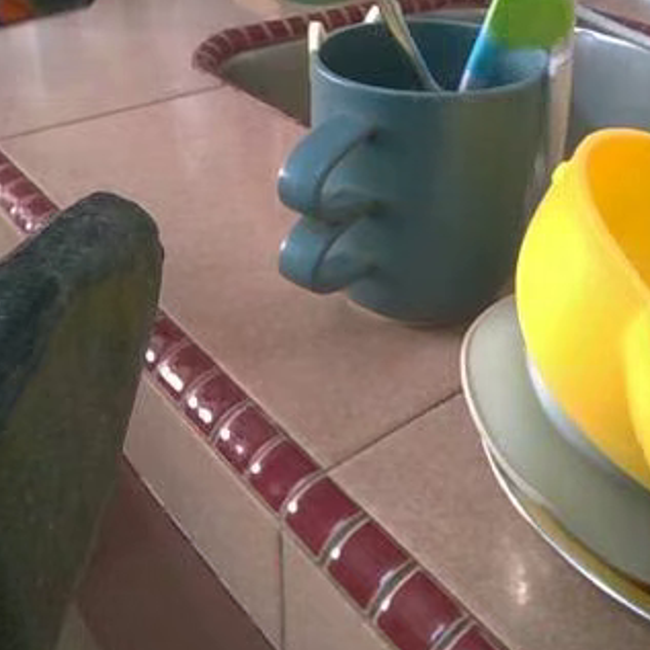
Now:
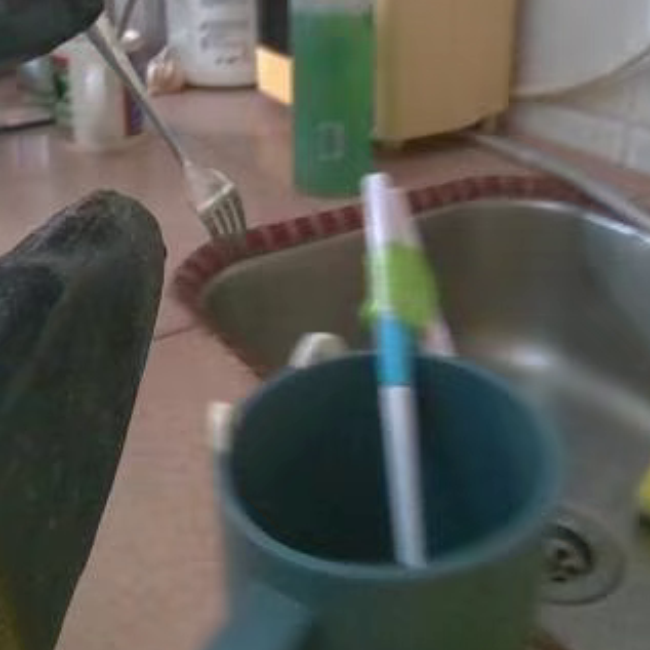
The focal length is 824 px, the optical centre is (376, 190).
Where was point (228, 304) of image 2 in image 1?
[242, 80]
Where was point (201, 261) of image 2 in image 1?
[215, 46]
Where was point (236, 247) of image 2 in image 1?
[242, 39]
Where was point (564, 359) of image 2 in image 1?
hidden
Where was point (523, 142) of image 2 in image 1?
out of view
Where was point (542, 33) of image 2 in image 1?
out of view
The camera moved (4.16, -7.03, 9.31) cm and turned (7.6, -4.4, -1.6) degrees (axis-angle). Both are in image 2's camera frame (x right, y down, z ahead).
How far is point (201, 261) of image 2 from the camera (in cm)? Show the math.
Match in image 1: (215, 46)
Lens distortion: small
Corrected for the turn = (215, 46) rotated by (-7.6, 4.4, 1.6) degrees = (284, 154)
Disparity in y = 154 - 261 = -107 px
Pixels from centre = 154 - 190 = -36 px
Depth = (focal length * move down - pixels from centre * move ahead) / disparity = (824 * (-7.03) - (-36) * 9.31) / (-107) = (-5792.72 - (-335.16)) / (-107) = -5457.56 / (-107) = 51.0 cm
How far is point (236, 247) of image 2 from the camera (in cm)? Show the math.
Match in image 1: (242, 39)
Lens distortion: small
Corrected for the turn = (242, 39) rotated by (-7.6, 4.4, 1.6) degrees = (311, 148)
Disparity in y = 148 - 247 = -99 px
Pixels from centre = 148 - 190 = -42 px
Depth = (focal length * move down - pixels from centre * move ahead) / disparity = (824 * (-7.03) - (-42) * 9.31) / (-99) = (-5792.72 - (-391.02)) / (-99) = -5401.7 / (-99) = 54.6 cm
